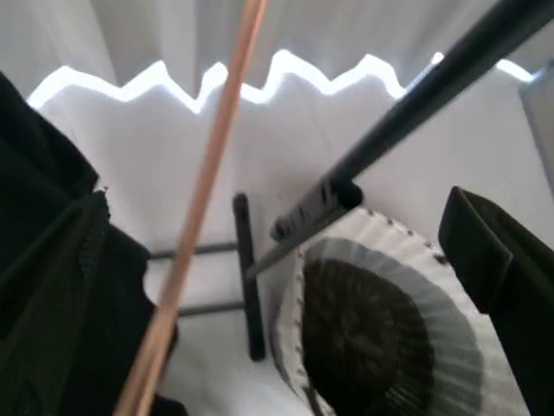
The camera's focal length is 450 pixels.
Given 60 cm, is the point at x=348, y=117 nearer the camera than that? Reply YES or NO.
=> NO
At what distance from the camera does the point at x=542, y=229 appear?
=> 129.2 cm
At what distance from the camera does the point at x=101, y=0 appear?
=> 100.4 cm
the depth at the point at x=65, y=36?
=> 108.2 cm
